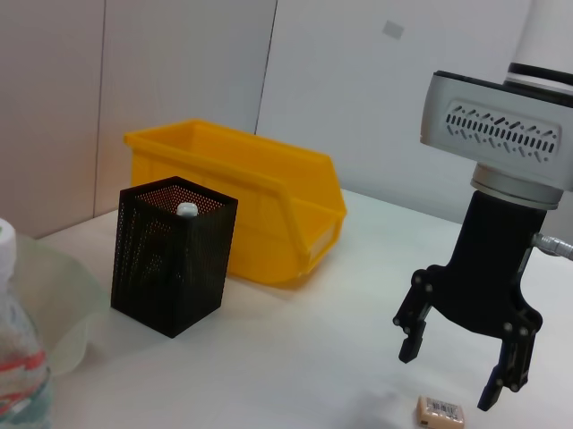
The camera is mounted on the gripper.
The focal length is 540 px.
Q1. Tell me if the spot at pixel (324, 348) is beyond 10in from the camera. (Y/N)
A1. Y.

Q2. Tell me if the eraser at (440, 413) is beyond 7in from the camera. (Y/N)
A2. Y.

Q3. Tell me if the spot at pixel (365, 416) is beyond 22in from the camera. (Y/N)
A3. N.

Q4. Tell me if the spot at pixel (72, 348) is beyond 30in from the camera. (Y/N)
A4. N.

